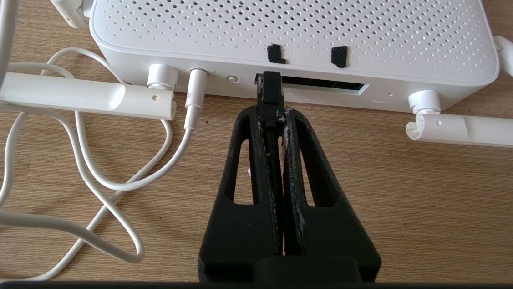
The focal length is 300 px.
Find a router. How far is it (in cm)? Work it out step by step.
Location: (295, 15)
Edges: (92, 36), (492, 36)
Size in the image = 492 − 92 = 400 px
Physical size ≈ 19.6 cm
Depth = focal length × physical size / size in the image = 300 × 19.6 / 400 = 14.7 cm
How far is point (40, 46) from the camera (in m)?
0.163
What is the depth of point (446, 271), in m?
0.143
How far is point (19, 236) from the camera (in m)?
0.130
